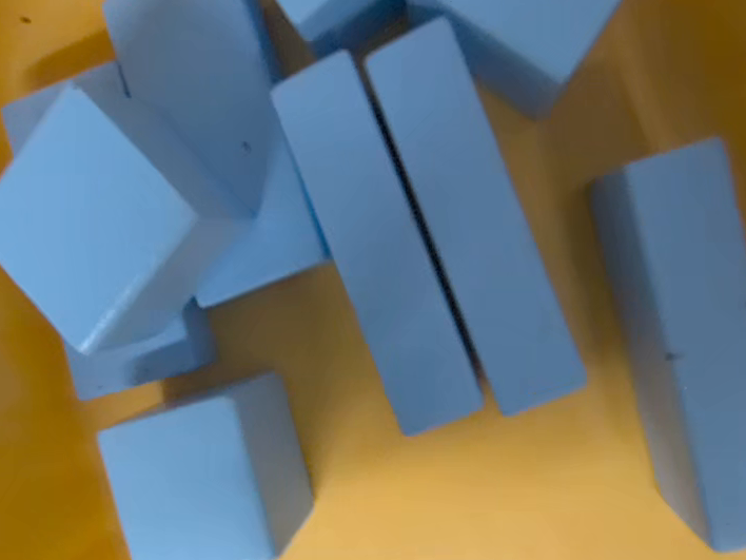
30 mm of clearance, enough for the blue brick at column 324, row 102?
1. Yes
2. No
1
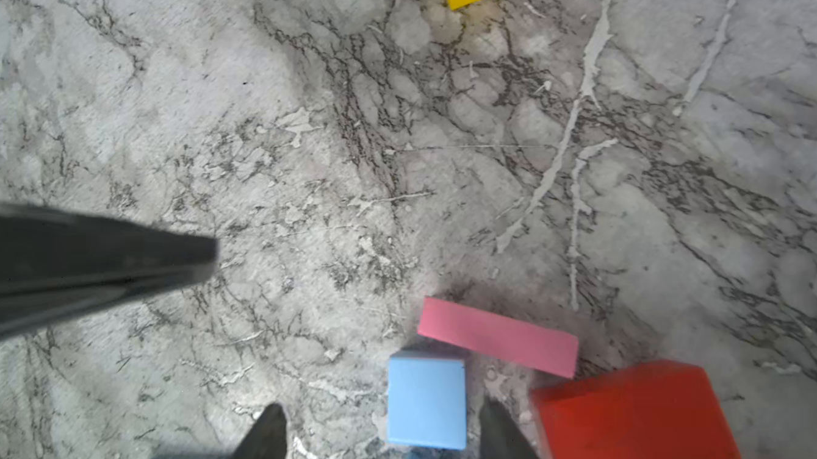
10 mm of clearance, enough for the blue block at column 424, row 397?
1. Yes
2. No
2
